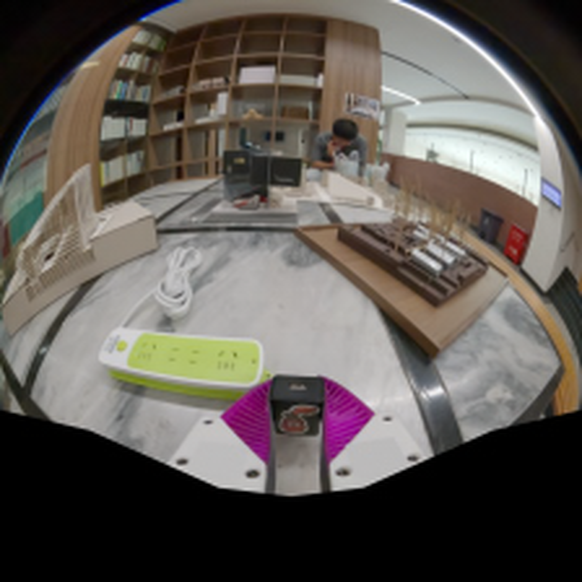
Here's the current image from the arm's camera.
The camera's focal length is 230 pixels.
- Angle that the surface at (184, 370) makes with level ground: 2°
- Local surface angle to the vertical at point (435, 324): 89°
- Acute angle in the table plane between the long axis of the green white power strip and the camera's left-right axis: 2°
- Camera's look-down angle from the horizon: 35°
